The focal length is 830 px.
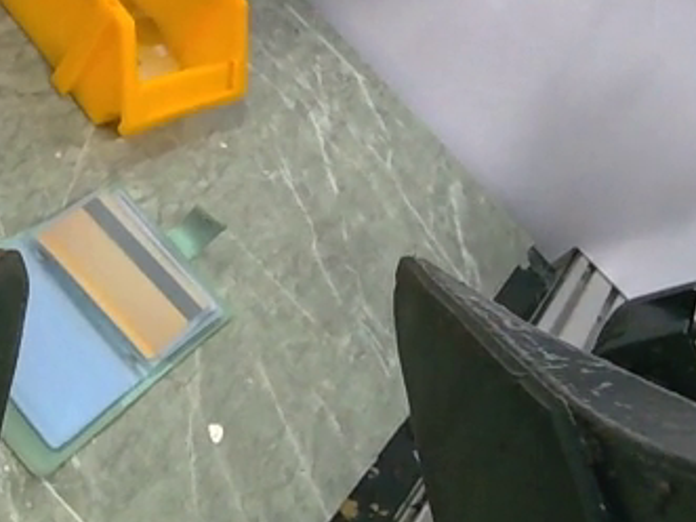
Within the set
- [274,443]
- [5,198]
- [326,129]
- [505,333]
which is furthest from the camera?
[326,129]

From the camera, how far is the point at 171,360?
1.400 feet

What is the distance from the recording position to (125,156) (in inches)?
19.44

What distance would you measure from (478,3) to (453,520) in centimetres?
69.3

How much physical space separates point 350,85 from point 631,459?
67.1cm

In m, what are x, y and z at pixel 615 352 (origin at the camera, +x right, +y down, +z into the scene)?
(0.143, 0.048, 0.483)

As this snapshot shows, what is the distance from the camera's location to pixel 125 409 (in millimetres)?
396

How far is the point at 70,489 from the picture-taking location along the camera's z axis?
357 millimetres

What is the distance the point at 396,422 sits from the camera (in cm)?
51.8

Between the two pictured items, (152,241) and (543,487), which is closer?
(543,487)

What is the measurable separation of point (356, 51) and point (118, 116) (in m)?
0.329

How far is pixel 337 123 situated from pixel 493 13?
193mm

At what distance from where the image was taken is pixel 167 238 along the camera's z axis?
0.471 metres

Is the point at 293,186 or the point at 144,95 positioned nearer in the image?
the point at 144,95

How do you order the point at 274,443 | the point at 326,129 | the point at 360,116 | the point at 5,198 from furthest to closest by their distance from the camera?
the point at 360,116 > the point at 326,129 > the point at 274,443 > the point at 5,198

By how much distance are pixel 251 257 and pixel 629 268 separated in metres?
0.423

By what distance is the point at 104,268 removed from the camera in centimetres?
41.9

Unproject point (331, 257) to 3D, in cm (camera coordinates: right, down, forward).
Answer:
(-1.3, -0.3, 57.0)

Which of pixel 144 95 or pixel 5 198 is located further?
pixel 144 95

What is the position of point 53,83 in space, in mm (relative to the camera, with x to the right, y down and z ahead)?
(-183, -110, 486)

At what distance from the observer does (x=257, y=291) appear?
1.653ft

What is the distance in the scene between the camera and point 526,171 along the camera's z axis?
2.633 ft

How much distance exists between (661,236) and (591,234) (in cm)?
5.8
